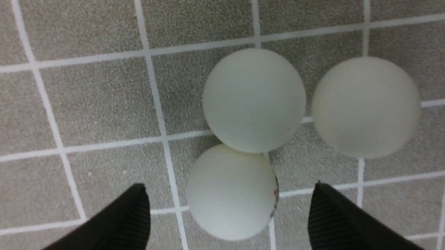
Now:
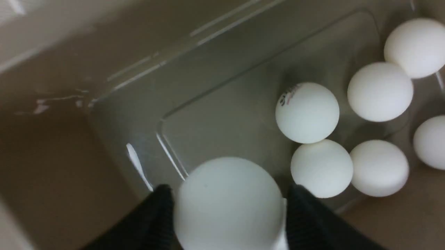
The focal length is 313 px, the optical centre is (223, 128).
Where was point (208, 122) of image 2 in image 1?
out of view
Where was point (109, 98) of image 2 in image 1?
out of view
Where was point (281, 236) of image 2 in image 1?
moved
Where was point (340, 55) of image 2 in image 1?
out of view
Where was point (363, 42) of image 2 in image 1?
out of view
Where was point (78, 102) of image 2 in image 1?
out of view
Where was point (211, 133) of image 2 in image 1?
out of view
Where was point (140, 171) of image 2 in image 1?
out of view
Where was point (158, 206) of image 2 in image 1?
on the gripper
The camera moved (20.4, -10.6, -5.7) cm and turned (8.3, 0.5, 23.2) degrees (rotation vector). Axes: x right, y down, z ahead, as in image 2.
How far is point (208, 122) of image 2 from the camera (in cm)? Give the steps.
In image 1: out of view, so can't triangulate
Depth by eye ≈ 21.2 cm
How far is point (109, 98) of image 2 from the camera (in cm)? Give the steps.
In image 1: out of view, so can't triangulate
Depth by eye ≈ 19.3 cm
